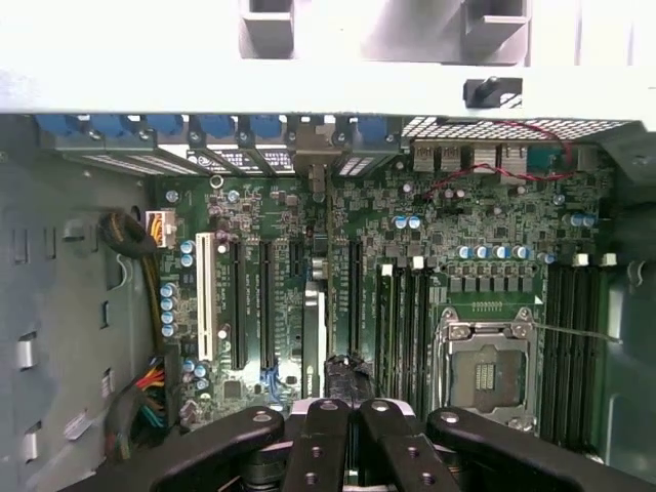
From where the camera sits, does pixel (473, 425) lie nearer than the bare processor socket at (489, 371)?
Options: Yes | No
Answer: Yes
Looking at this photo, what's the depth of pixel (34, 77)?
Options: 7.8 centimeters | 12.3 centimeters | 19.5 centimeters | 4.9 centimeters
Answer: 12.3 centimeters
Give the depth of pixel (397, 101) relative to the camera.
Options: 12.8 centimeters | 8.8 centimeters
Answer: 12.8 centimeters
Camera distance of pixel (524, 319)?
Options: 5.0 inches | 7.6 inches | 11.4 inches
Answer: 11.4 inches
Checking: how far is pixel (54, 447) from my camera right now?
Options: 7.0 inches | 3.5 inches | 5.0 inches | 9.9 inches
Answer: 7.0 inches
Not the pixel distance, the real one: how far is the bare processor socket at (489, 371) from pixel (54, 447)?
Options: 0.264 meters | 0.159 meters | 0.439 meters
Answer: 0.264 meters
